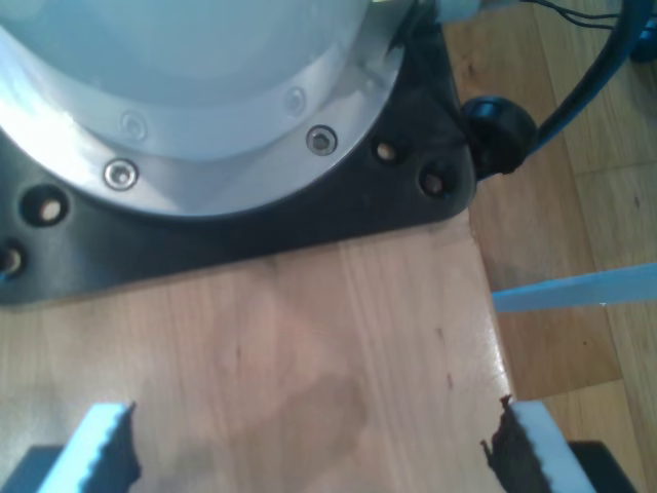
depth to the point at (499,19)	114 centimeters
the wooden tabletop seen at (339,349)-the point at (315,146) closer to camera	the point at (315,146)
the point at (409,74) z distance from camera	17 centimeters
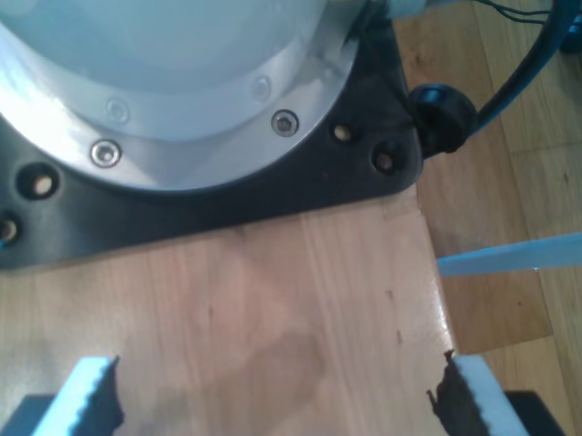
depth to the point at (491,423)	10 centimeters
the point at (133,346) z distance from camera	17 centimeters
